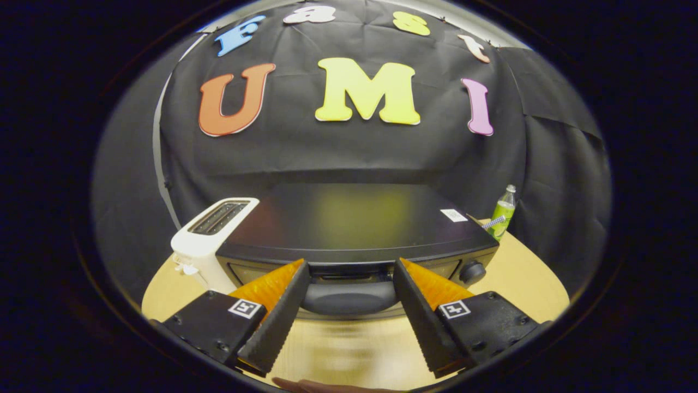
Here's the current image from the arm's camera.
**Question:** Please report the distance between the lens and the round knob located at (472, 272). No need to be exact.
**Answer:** about 16 centimetres

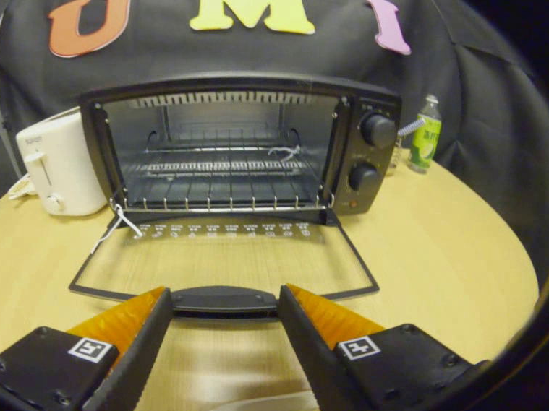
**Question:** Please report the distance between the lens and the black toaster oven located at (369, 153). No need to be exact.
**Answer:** about 23 centimetres

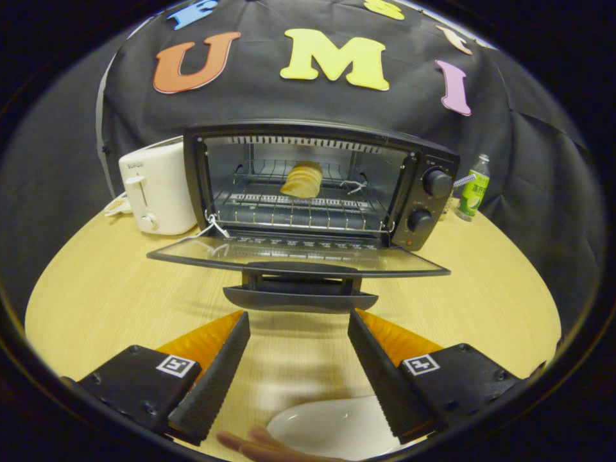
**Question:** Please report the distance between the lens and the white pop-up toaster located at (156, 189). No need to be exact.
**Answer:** about 23 centimetres

